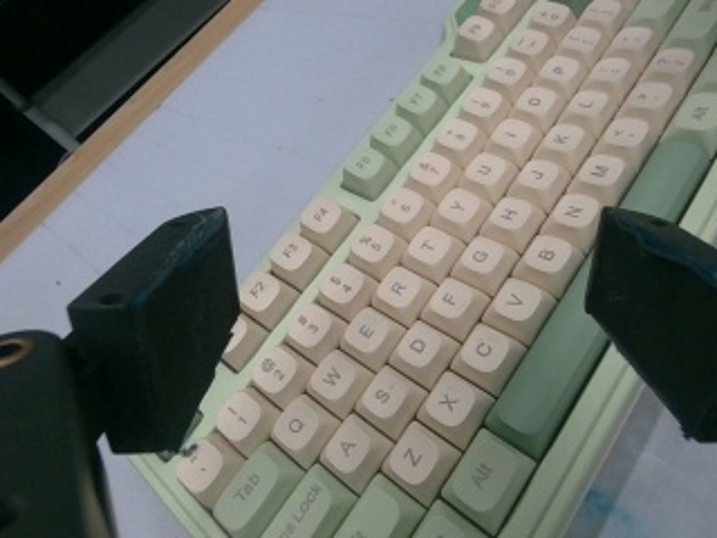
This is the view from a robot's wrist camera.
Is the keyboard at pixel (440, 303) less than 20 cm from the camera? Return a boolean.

true

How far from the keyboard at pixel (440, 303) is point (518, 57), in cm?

11.9

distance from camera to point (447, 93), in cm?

20.8

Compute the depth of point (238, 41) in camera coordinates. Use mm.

393

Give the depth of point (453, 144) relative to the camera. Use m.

0.190

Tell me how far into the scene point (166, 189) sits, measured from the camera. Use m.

0.320

